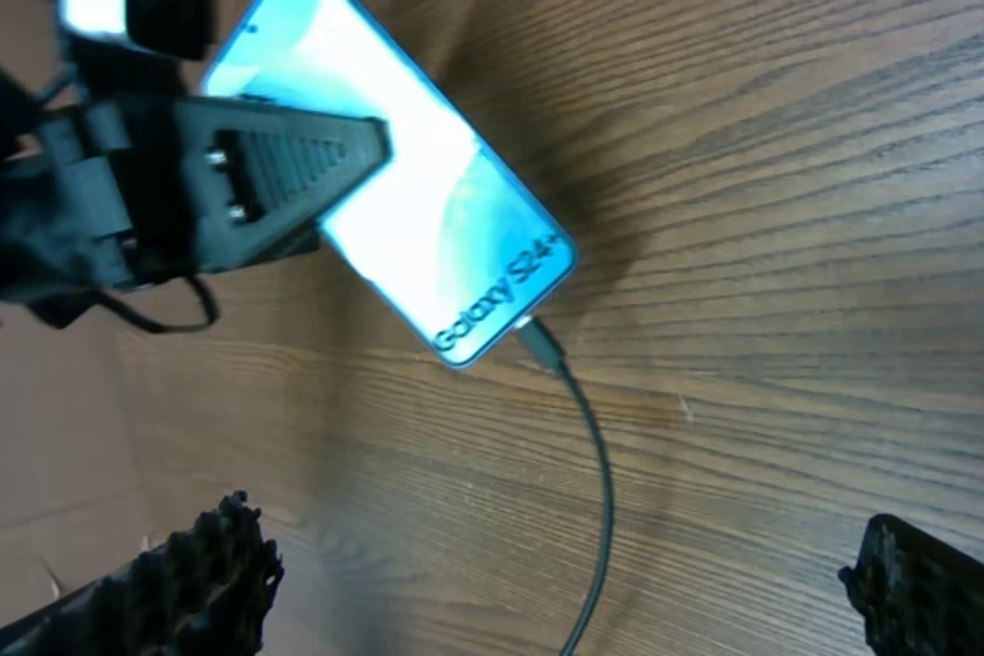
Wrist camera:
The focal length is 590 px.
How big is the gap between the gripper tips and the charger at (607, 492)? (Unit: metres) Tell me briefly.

About 0.211 m from the charger at (607, 492).

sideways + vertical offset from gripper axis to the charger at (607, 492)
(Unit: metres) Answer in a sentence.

Move the gripper 0.016 m to the right and 0.130 m down.

